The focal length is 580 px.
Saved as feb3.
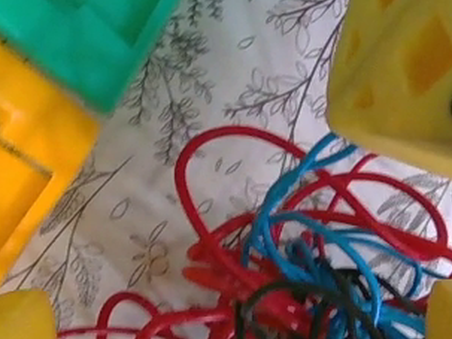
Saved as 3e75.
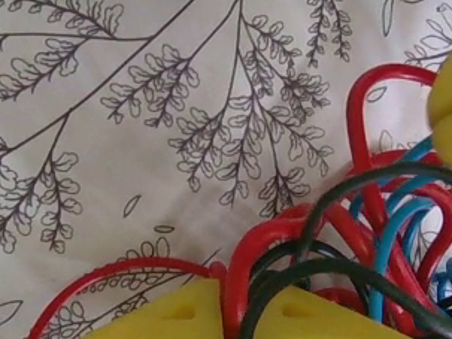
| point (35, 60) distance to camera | 105 mm. |
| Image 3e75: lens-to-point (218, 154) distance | 117 mm. |
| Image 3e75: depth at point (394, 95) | 129 mm. |
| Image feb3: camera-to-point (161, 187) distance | 166 mm. |
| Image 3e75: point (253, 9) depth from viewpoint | 117 mm. |
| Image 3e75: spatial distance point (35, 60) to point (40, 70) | 2 mm. |
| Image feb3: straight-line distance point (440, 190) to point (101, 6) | 119 mm. |
